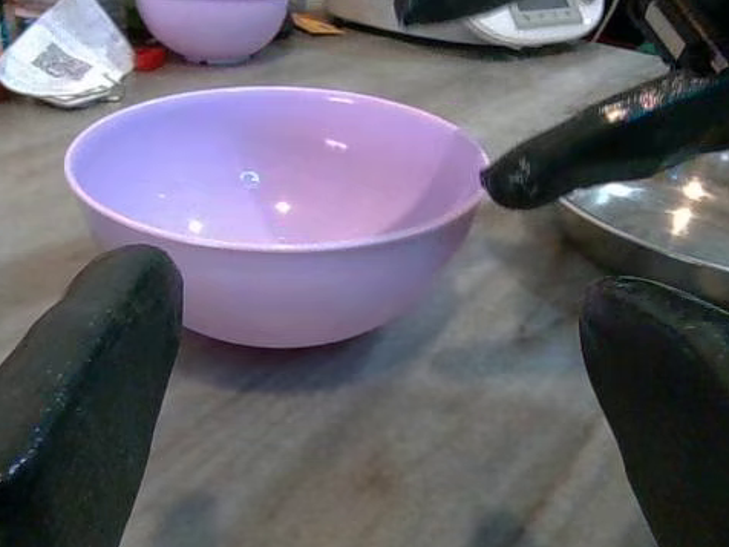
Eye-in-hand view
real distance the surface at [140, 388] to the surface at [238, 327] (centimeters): 9.8
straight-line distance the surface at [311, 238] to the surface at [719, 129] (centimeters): 15.4
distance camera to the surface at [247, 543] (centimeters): 15.6
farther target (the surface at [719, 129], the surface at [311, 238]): surface at [311, 238]
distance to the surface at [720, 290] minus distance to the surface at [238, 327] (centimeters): 6.1
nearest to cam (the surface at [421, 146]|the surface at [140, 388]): surface at [140, 388]
